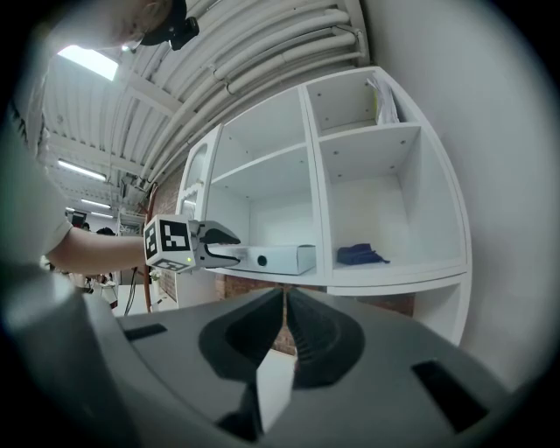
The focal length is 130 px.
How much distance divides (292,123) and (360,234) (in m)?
0.554

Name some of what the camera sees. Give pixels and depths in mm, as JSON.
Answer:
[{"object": "shelf", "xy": [290, 279], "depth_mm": 263}]

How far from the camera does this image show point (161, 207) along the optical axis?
1731mm

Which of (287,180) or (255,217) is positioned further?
(255,217)

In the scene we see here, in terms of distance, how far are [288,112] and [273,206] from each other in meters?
0.417

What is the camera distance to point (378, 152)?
28.8cm

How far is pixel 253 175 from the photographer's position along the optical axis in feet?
1.396

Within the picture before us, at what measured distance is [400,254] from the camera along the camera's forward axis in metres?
0.337

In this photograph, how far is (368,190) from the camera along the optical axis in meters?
0.413

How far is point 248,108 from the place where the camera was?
973 millimetres

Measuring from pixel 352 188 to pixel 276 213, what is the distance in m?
0.319

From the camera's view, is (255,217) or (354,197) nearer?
(354,197)

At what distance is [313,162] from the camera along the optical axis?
11.00 inches

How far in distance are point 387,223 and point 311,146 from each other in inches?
13.52

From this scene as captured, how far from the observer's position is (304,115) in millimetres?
311

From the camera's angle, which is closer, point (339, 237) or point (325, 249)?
point (325, 249)

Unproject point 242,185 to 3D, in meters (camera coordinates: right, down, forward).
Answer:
(-0.157, -0.149, 0.495)

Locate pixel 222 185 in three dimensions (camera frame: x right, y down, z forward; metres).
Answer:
(-0.234, -0.151, 0.477)
